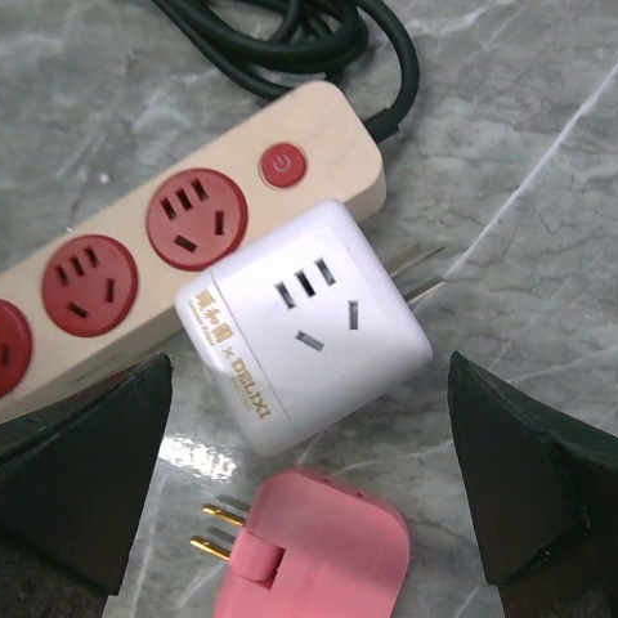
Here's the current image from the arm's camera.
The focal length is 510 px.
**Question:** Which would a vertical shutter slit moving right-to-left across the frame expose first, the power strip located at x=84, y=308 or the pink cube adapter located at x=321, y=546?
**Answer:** the pink cube adapter

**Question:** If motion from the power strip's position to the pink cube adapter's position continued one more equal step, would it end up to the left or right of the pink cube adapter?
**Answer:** right

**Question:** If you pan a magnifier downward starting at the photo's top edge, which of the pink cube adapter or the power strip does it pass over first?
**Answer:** the power strip

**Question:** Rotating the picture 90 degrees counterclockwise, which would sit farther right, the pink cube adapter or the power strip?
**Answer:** the pink cube adapter

